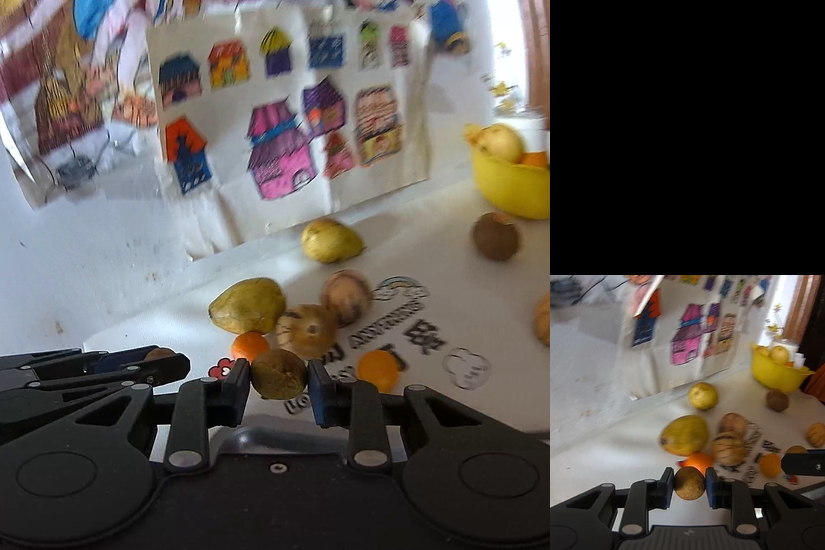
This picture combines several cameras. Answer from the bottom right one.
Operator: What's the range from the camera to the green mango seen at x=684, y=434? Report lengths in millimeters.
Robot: The depth is 236 millimeters.
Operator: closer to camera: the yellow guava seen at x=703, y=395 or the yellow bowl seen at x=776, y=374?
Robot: The yellow guava, by the look of it.
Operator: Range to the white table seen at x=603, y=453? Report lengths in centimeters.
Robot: Roughly 23.3 centimeters.
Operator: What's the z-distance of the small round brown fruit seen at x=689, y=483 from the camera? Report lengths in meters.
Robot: Close to 0.136 meters.
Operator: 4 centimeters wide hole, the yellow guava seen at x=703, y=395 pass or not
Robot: Nope
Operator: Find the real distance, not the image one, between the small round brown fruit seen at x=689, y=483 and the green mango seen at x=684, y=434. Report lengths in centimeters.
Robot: Around 10.5 centimeters.
